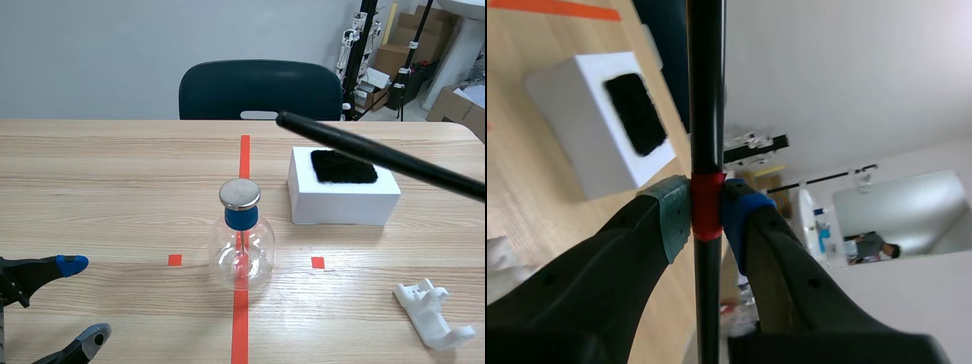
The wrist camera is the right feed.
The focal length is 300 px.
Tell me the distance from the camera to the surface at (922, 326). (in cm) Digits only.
186
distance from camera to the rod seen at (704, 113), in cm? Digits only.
11
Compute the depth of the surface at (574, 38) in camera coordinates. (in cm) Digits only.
40
